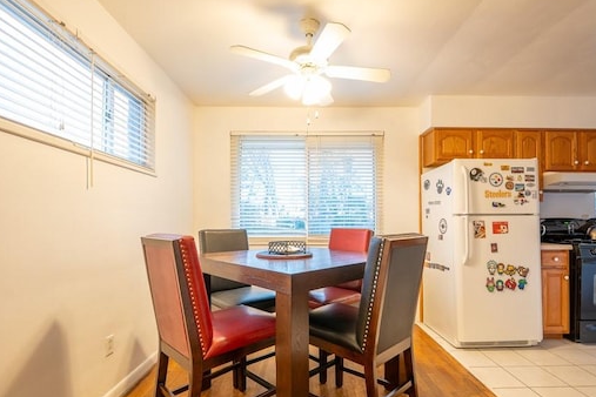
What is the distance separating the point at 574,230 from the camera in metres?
3.13

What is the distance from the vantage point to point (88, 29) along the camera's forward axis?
178 centimetres

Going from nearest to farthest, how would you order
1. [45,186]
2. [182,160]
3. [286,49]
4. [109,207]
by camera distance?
[45,186] < [109,207] < [286,49] < [182,160]

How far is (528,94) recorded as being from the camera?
3083mm

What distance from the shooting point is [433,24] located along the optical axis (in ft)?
6.54

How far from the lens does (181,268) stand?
47.5 inches

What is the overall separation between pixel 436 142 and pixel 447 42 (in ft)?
3.66

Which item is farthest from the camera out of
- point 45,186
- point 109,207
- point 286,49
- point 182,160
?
point 182,160

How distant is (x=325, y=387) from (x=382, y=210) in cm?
201

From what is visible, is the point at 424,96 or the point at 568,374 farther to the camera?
the point at 424,96

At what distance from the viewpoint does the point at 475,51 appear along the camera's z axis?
2.32m

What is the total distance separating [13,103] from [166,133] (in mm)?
1444

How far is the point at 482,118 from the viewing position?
10.3ft

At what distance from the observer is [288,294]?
1211 mm

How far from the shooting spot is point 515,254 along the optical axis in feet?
8.22

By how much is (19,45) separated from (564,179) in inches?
162

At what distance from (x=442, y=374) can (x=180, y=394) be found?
1785 mm

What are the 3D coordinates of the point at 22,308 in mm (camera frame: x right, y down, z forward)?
(-1153, 467, 1242)

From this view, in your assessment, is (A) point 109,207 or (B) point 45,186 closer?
(B) point 45,186

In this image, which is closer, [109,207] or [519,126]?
[109,207]

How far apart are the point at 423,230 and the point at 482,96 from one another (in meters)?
1.52

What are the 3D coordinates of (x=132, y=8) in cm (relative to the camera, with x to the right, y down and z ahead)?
(-101, -114, 191)

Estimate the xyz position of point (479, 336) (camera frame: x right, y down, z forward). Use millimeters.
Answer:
(1568, 1201, 2435)
